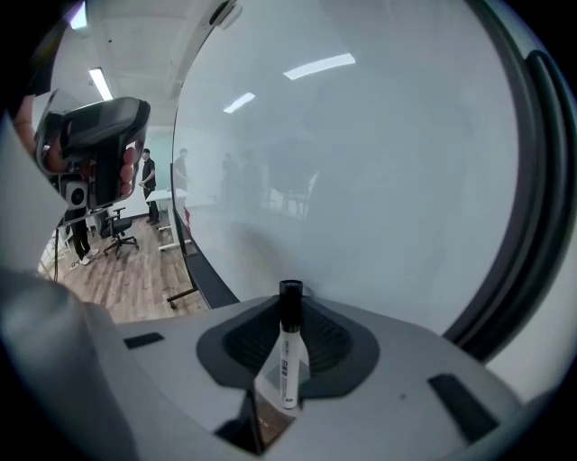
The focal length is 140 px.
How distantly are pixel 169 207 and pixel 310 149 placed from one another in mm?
3146

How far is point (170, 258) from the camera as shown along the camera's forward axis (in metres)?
1.61

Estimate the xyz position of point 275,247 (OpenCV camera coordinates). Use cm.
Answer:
(-1.4, 1.7, 13.2)

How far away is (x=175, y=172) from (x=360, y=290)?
913 mm

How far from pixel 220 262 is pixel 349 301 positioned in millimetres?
259

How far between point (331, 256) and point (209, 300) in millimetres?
277

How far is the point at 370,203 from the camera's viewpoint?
7.0cm

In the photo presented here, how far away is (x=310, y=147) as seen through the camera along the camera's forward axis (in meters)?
0.09

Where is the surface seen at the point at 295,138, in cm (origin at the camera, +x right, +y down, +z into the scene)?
(0.4, -7.1, 9.4)

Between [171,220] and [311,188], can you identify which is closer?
[311,188]

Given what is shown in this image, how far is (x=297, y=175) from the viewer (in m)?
0.10

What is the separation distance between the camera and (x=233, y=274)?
22.8cm

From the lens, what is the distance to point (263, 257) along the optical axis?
0.493 ft

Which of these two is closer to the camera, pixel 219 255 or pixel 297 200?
pixel 297 200

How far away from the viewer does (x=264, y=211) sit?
0.438ft

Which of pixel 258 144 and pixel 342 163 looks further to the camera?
pixel 258 144

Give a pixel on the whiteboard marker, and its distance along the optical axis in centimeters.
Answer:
(287, 352), 10.5 centimeters

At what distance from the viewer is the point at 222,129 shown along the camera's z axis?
16.8 centimetres
